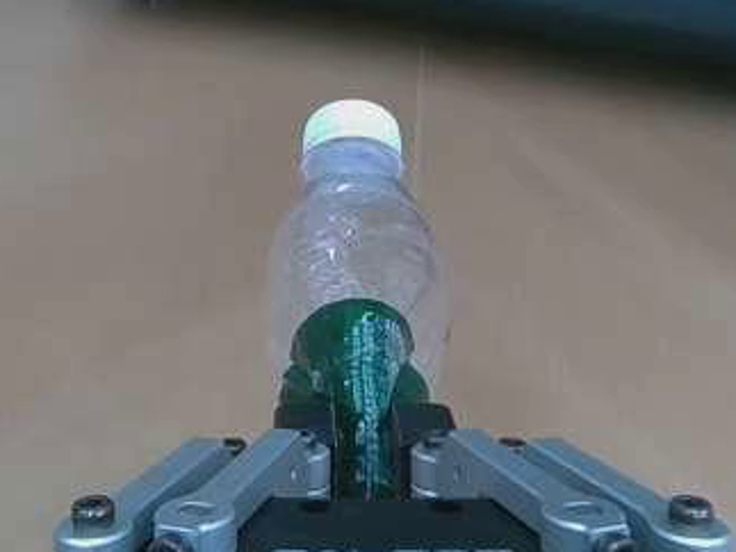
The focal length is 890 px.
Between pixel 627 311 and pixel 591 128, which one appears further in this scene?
pixel 591 128

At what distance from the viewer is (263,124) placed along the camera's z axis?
539 millimetres

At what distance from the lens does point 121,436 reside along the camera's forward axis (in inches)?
14.03

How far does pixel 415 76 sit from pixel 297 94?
0.315 feet

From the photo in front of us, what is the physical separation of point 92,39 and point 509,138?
28.5 cm

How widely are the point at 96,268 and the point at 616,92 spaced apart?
42.2 centimetres

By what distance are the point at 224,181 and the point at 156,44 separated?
0.155m

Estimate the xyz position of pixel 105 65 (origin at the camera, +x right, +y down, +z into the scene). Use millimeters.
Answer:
(-168, -135, 559)

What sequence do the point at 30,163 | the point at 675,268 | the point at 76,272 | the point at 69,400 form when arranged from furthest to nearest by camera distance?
the point at 675,268, the point at 30,163, the point at 76,272, the point at 69,400

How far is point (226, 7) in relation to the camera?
645 millimetres

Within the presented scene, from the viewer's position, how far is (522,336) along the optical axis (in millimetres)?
454

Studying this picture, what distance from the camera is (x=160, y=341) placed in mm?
397

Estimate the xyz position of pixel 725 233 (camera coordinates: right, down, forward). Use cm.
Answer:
(22.0, -2.6, 56.1)

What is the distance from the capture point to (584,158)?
1.955 feet

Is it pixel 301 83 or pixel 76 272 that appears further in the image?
pixel 301 83

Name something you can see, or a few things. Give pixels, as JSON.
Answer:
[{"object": "clear plastic bottle", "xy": [356, 261]}]

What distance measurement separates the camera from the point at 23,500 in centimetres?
32.7

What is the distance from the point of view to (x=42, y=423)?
35.4cm
